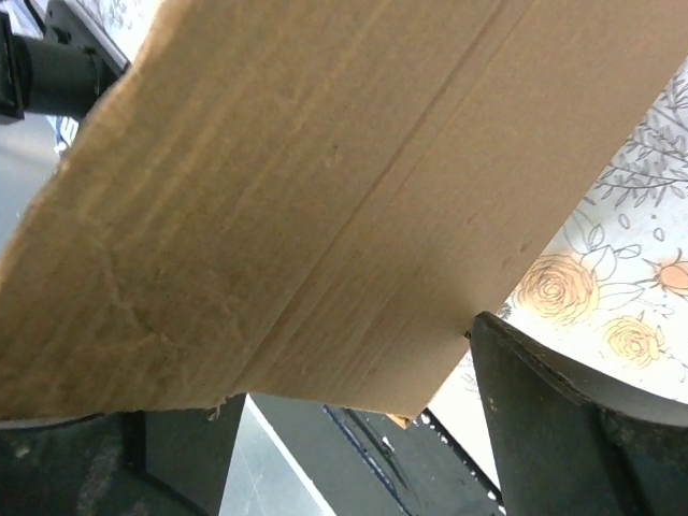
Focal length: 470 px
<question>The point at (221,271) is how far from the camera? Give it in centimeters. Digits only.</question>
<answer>8.0</answer>
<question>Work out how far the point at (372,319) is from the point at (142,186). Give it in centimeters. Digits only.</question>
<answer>6.7</answer>
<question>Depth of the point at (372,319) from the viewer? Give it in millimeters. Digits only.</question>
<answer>116</answer>
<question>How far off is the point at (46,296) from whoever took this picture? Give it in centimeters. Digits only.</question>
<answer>6.3</answer>
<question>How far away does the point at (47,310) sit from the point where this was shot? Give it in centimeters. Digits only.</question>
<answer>6.4</answer>
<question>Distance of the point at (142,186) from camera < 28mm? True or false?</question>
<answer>False.</answer>
